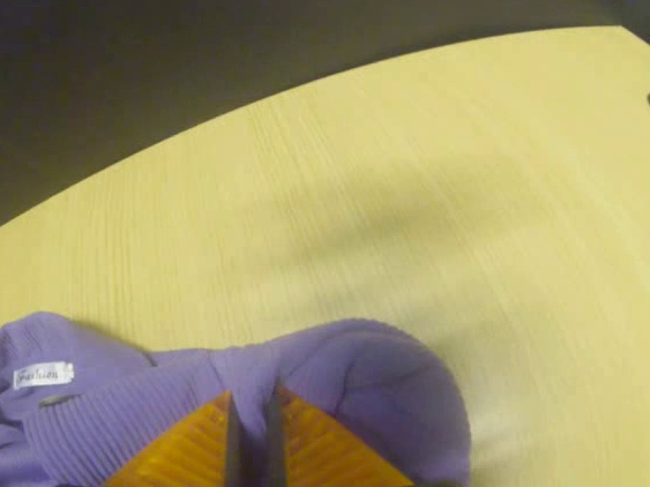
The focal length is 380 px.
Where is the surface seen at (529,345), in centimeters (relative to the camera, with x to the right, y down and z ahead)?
(11.1, 5.9, 16.9)

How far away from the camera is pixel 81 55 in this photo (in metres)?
0.18

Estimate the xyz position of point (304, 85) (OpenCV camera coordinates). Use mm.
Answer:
(-13, -157, 300)

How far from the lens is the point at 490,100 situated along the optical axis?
26.3cm

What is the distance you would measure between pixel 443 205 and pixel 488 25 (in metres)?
0.24

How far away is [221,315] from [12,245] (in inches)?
10.15

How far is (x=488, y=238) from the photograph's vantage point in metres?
0.20

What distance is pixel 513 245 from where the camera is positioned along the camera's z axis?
0.656 ft

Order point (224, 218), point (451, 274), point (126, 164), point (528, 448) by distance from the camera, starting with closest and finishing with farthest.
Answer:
point (528, 448) < point (451, 274) < point (224, 218) < point (126, 164)

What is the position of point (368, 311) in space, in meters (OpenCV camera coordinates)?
(0.024, 0.040, 0.194)

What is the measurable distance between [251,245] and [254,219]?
0.069 feet

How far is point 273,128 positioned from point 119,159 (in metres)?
0.15

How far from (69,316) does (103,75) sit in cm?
20.7

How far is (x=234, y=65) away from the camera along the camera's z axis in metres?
0.25

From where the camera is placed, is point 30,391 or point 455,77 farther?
point 455,77

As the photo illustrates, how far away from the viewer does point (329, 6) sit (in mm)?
222

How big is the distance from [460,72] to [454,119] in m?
0.08

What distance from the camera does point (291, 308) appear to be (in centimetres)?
20.2

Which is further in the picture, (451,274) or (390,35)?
(390,35)

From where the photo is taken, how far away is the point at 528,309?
17.9 cm

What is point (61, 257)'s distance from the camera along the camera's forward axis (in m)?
0.25

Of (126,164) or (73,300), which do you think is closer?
(73,300)

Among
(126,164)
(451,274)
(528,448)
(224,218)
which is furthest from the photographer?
(126,164)
